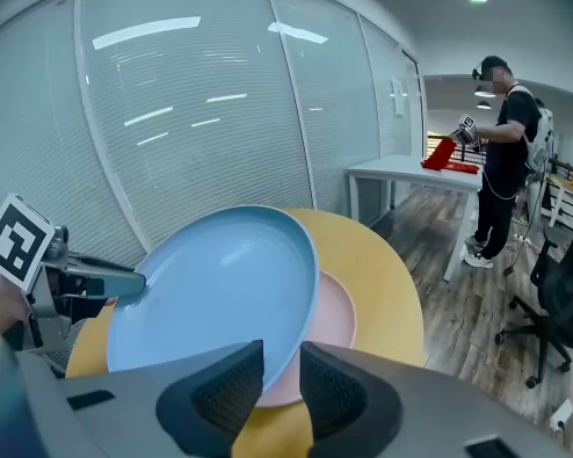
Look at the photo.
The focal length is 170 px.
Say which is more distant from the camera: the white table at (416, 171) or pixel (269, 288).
the white table at (416, 171)

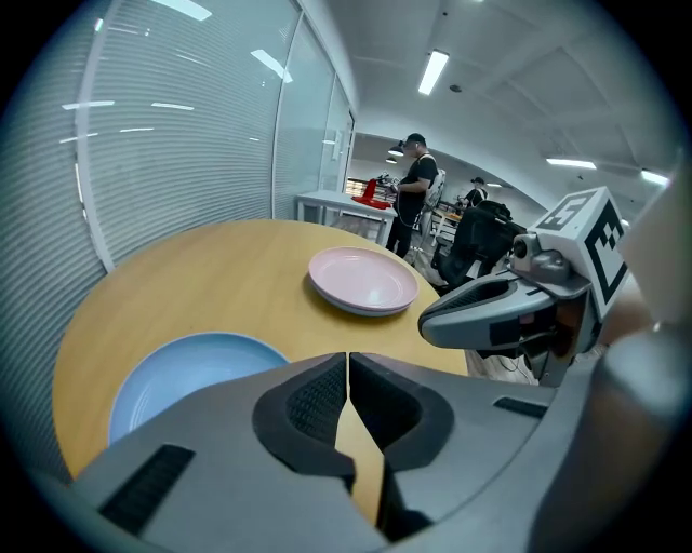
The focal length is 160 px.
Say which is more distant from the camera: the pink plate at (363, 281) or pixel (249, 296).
the pink plate at (363, 281)

